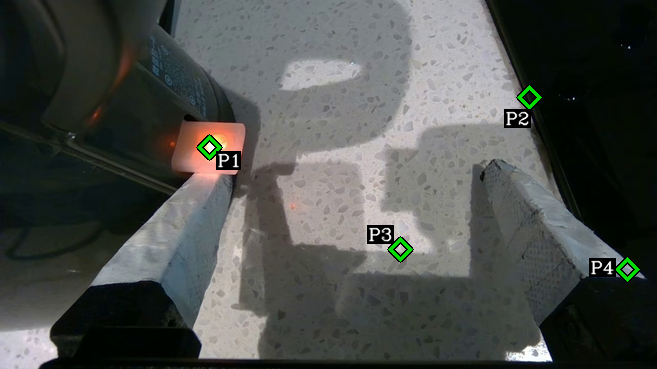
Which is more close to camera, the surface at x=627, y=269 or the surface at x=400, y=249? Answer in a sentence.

The surface at x=627, y=269 is closest.

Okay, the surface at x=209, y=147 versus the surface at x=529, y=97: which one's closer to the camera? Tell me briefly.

The surface at x=209, y=147.

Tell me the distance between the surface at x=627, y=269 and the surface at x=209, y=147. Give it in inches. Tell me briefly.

About 4.6 in, straight-line.

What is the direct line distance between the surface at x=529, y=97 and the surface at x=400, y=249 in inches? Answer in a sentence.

They're about 3.2 in apart.

